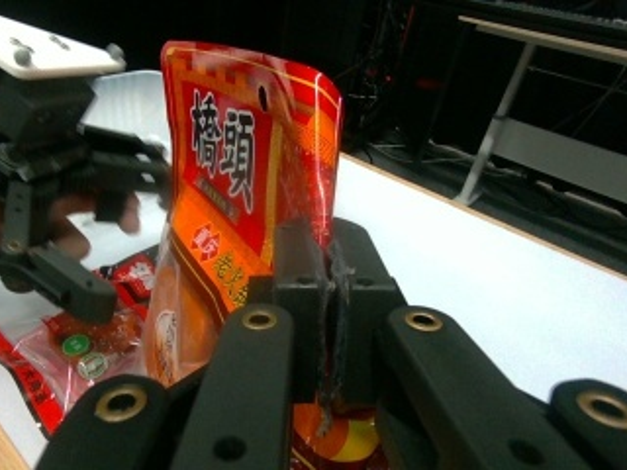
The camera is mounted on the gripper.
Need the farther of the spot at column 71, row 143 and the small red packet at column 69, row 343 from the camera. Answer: the small red packet at column 69, row 343
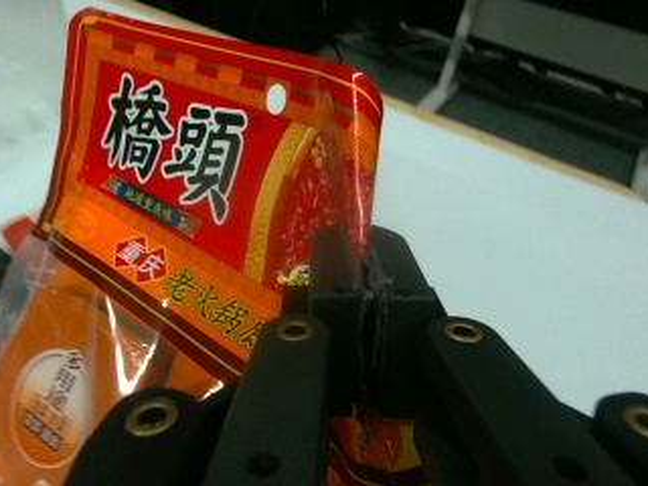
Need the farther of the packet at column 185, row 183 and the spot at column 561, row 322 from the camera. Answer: the spot at column 561, row 322
